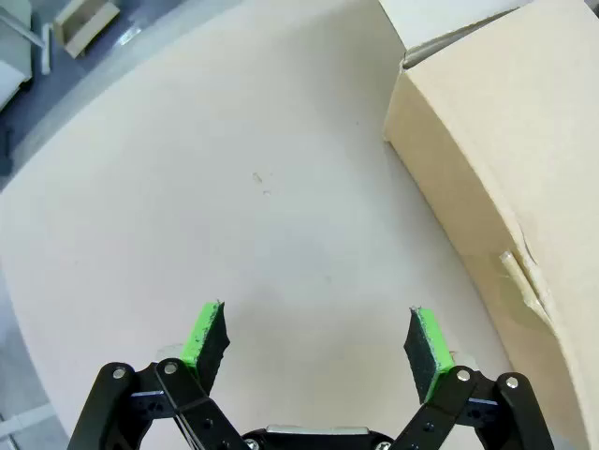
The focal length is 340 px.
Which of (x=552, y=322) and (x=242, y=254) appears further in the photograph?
(x=242, y=254)

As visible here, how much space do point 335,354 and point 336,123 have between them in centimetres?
16.9

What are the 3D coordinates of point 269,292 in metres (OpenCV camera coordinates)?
(-0.022, 0.044, 0.240)

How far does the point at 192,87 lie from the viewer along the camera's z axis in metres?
0.266

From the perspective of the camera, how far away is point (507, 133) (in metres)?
0.129

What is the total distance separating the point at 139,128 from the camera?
0.270 meters

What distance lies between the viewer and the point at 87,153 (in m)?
0.276

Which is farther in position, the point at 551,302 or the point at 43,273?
the point at 43,273

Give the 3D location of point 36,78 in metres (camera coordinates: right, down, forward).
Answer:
(-1.514, -0.870, 1.383)

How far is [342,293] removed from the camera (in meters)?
0.233

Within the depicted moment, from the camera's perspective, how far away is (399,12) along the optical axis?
12.9cm

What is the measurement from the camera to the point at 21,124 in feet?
4.454

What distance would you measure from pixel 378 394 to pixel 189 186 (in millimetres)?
213

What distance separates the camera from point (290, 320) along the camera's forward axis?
236 millimetres

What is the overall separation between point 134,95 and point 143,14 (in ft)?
4.967

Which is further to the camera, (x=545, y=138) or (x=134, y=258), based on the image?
(x=134, y=258)

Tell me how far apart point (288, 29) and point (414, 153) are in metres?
0.161
